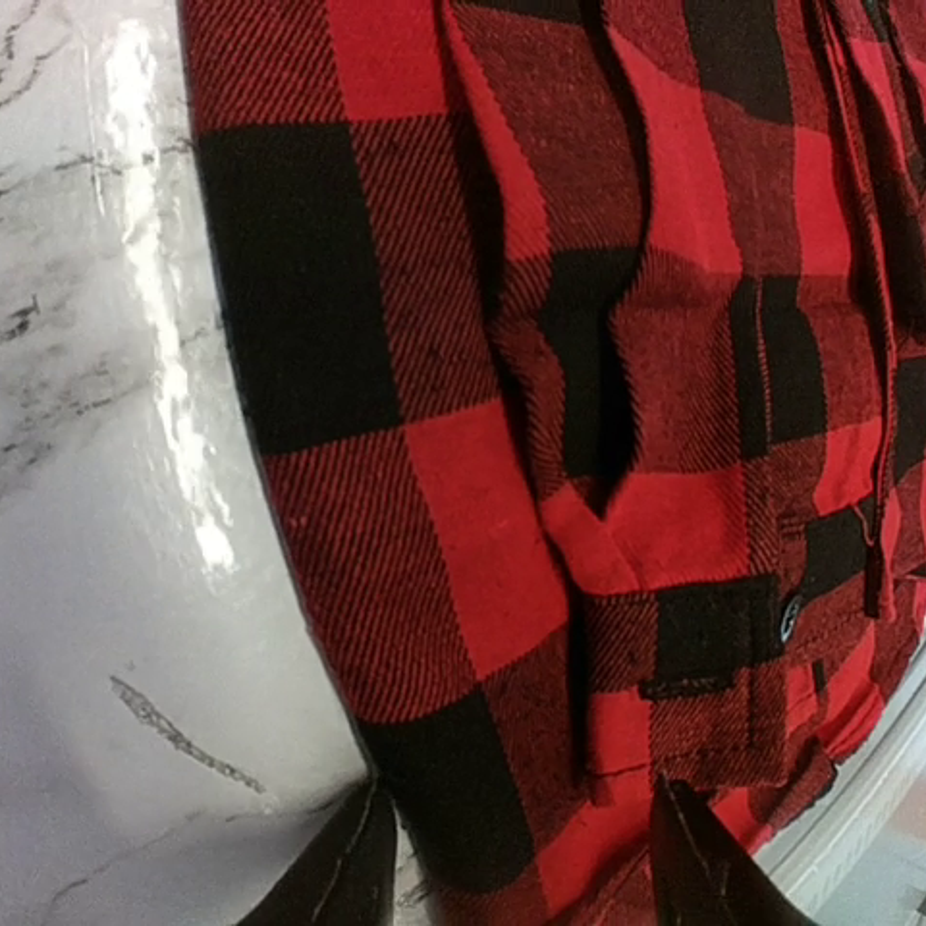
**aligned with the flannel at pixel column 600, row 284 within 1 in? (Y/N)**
N

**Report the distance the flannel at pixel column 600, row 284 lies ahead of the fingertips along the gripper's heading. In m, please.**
0.034 m

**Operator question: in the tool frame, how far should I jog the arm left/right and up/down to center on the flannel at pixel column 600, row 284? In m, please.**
0.012 m to the right, 0.074 m up

